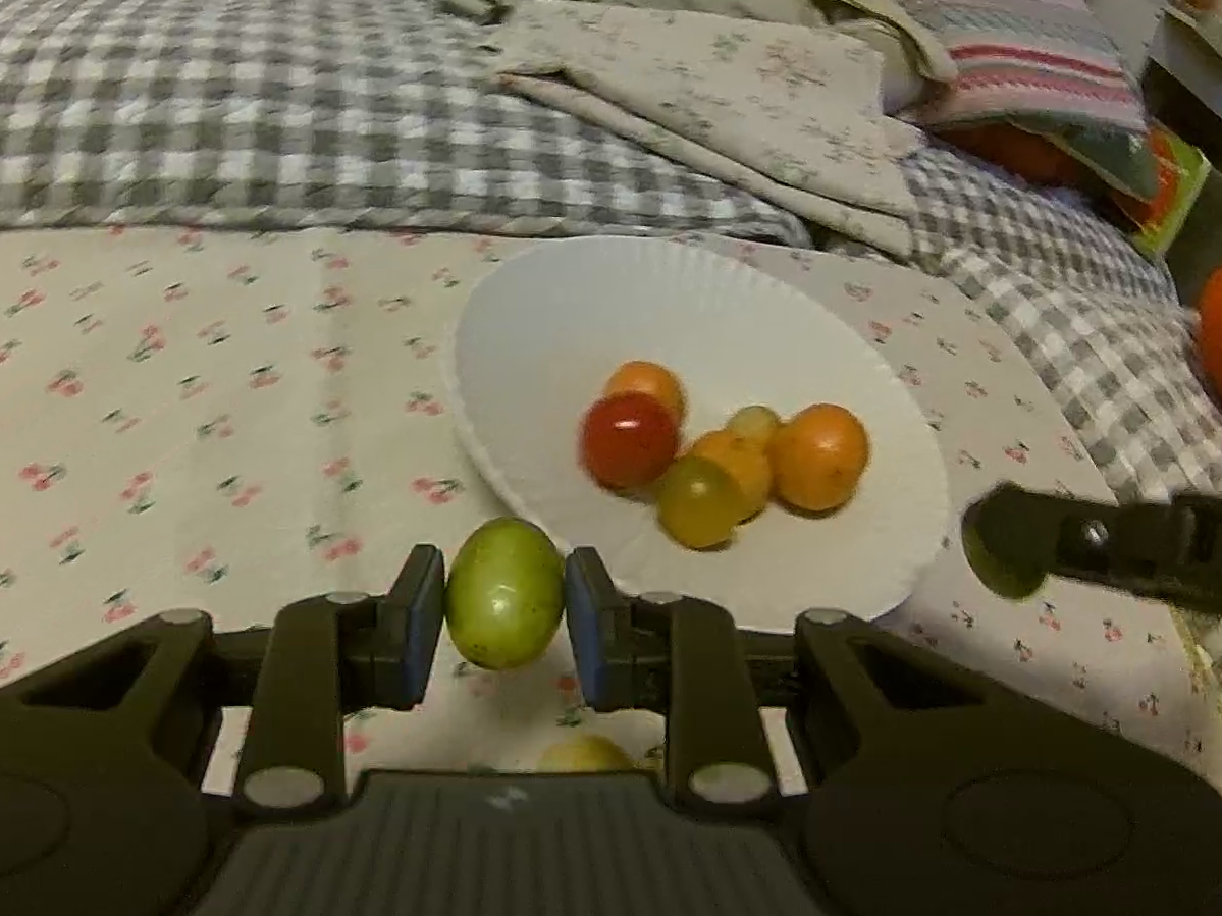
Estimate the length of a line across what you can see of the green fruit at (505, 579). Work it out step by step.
Real span ≈ 3.2 cm
Endpoints: (505, 517), (505, 670)
Span in pixels = 670 − 517 = 153 px
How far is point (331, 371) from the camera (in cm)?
30.8
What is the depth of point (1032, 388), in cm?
37.0
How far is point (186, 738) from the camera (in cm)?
7.5
